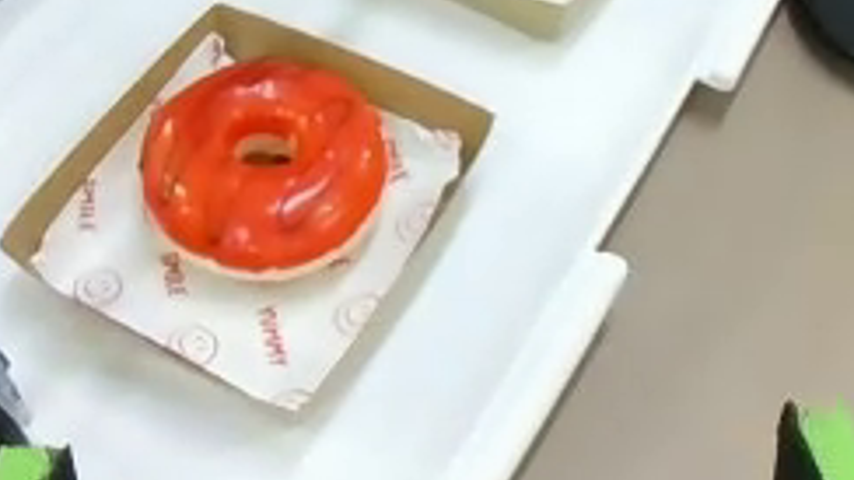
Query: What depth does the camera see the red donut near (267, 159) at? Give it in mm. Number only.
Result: 467
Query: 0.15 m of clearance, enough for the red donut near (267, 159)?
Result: yes
